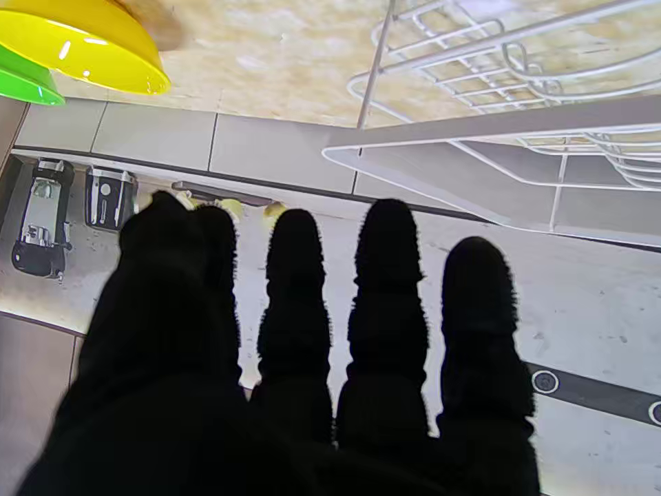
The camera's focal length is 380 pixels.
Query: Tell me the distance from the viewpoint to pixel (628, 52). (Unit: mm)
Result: 245
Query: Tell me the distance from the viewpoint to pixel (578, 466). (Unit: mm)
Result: 483
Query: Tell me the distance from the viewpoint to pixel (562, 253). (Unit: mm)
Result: 487
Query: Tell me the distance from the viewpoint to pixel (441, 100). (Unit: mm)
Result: 376
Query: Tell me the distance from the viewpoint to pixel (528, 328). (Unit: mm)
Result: 498
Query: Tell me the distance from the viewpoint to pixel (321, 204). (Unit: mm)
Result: 547
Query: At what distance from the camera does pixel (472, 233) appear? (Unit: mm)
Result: 507
